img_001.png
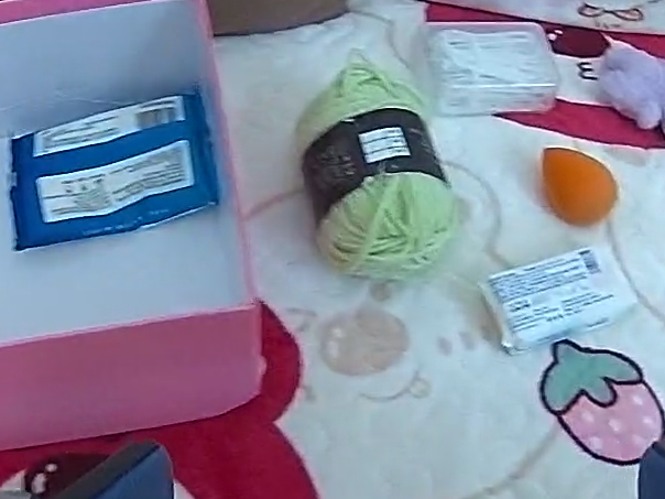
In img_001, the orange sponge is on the right.
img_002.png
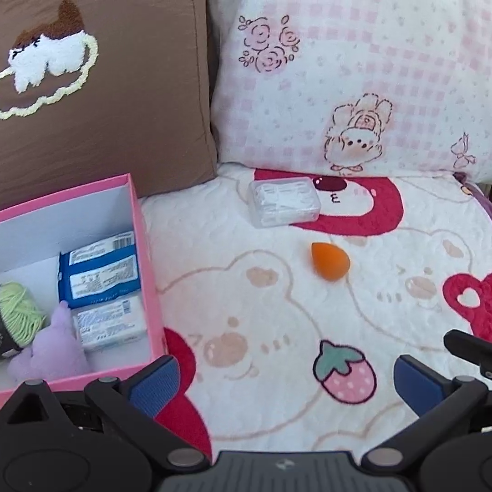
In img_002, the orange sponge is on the right.
